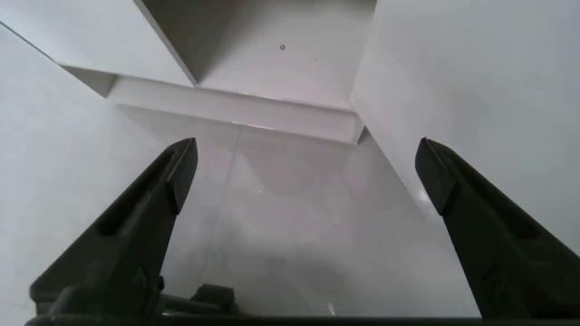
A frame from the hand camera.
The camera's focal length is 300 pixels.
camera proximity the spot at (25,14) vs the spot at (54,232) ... The spot at (25,14).
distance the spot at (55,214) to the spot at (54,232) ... 3.6 centimeters.
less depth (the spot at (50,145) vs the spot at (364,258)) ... The spot at (364,258).
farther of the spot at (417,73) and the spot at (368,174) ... The spot at (368,174).
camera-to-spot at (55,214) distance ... 60.0 centimeters.
